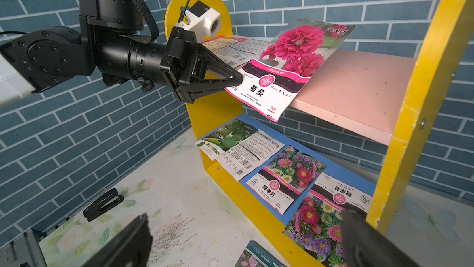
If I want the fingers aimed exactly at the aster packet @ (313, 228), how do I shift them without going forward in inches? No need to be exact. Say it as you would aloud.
right by five inches, down by eleven inches
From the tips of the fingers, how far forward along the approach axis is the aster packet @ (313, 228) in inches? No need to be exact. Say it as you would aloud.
seven inches
